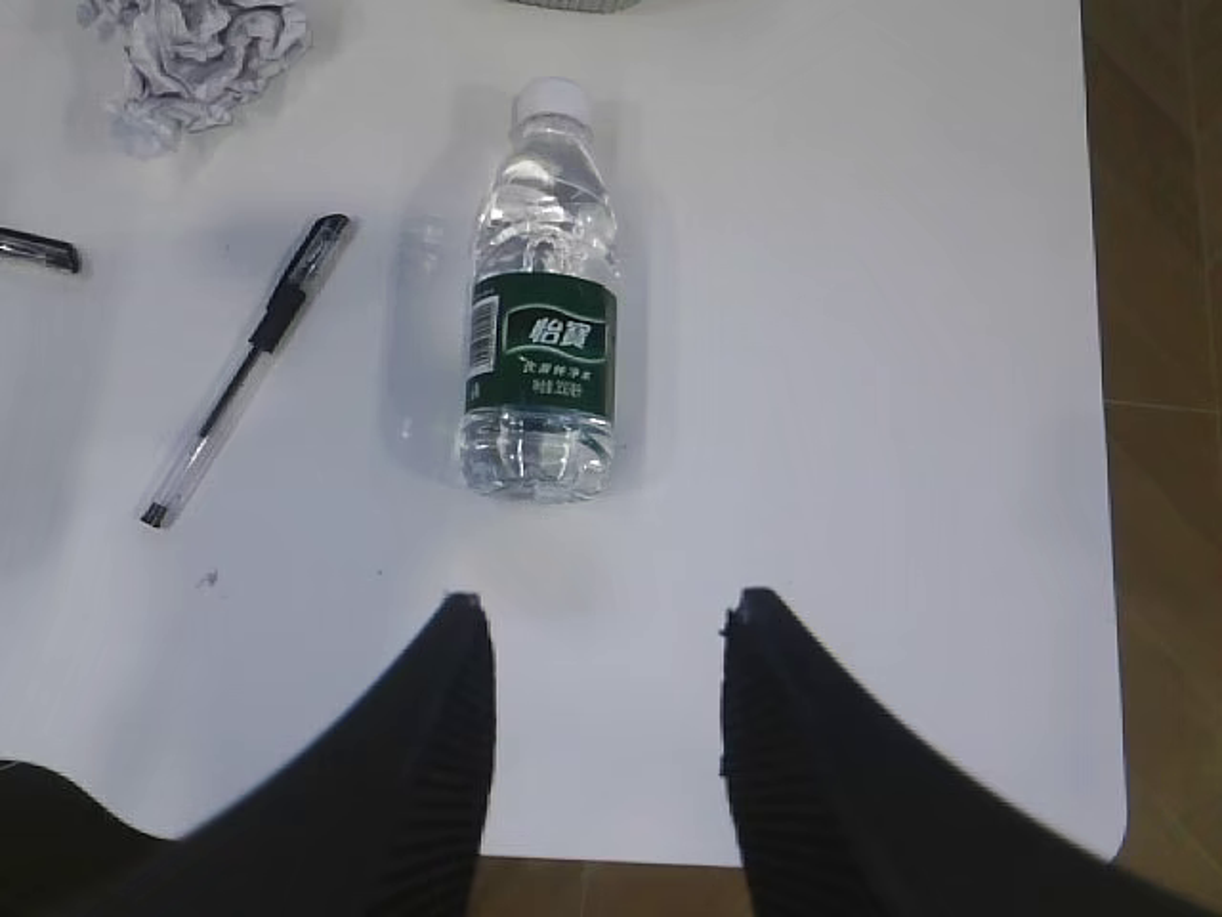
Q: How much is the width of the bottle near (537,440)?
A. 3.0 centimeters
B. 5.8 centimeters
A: B.
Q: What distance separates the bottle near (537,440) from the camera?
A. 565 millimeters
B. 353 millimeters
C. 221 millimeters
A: B.
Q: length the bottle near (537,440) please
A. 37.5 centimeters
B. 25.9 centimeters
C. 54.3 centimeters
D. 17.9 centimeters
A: D.
